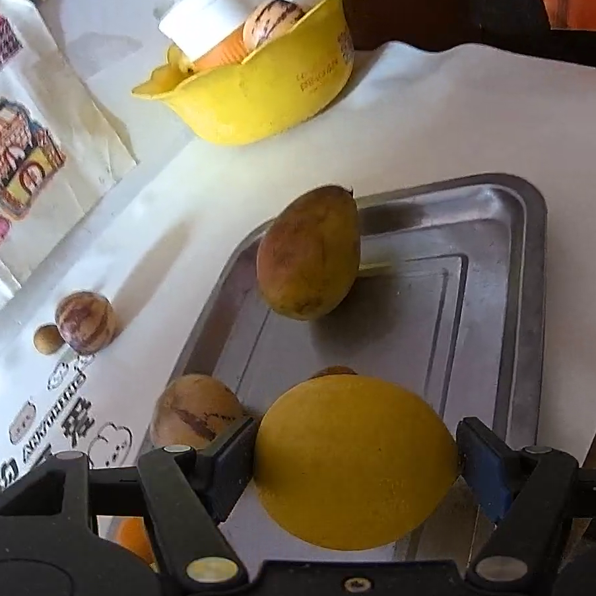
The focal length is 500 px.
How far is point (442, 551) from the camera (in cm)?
16.2
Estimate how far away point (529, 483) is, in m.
0.08
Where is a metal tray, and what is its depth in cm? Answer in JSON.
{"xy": [442, 314], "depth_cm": 22.6}
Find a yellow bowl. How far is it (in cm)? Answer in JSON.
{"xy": [233, 105], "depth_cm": 36.0}
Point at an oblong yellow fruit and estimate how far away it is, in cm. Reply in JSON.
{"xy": [354, 460], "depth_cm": 11.2}
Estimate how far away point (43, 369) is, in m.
0.36
